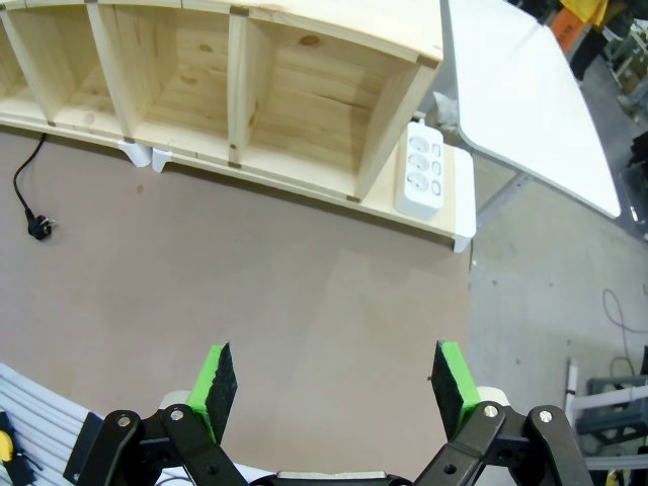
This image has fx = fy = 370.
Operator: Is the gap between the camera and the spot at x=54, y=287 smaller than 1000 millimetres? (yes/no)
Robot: Yes.
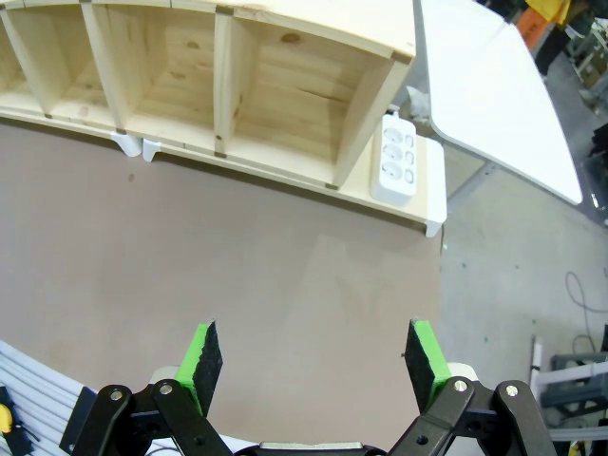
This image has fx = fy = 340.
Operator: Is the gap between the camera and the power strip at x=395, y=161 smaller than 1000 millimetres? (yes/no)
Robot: Yes.
